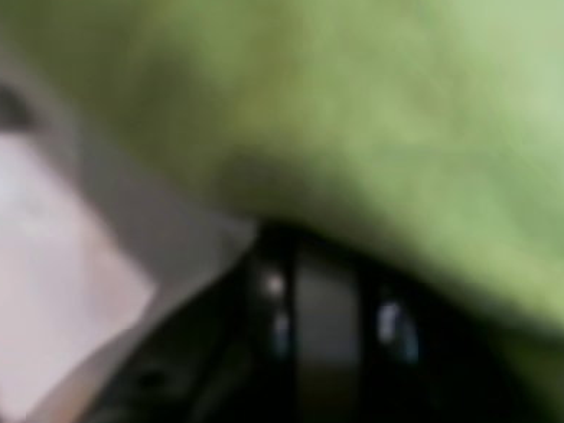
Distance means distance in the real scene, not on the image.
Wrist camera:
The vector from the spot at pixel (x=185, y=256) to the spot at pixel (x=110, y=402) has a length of 3.8 cm.
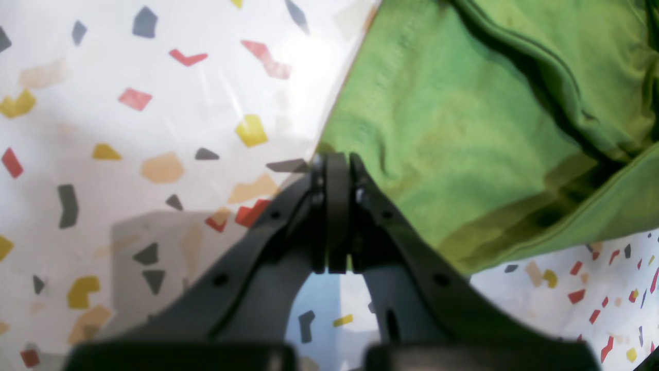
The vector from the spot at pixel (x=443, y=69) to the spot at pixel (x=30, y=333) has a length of 19.7 cm.
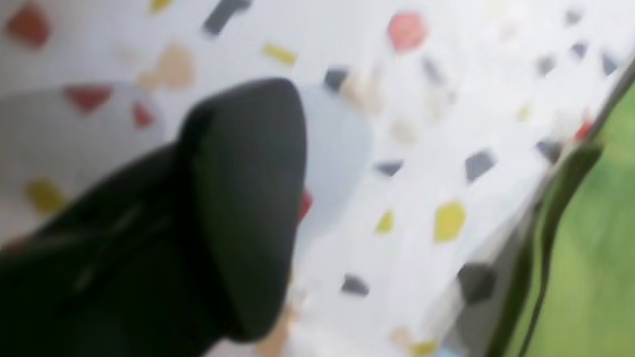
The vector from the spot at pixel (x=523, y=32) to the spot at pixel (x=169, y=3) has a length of 10.2 cm.
